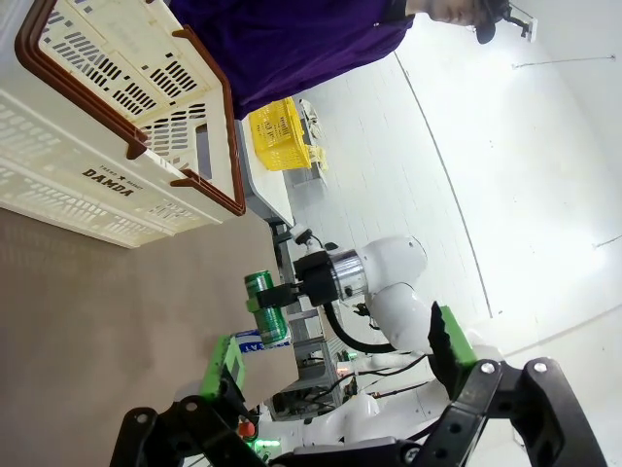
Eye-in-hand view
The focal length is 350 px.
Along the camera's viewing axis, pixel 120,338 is 43 centimeters out.
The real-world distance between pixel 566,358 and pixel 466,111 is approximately 349 centimeters.
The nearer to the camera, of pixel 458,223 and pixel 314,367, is pixel 314,367.
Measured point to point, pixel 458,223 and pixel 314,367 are 256 centimeters apart.
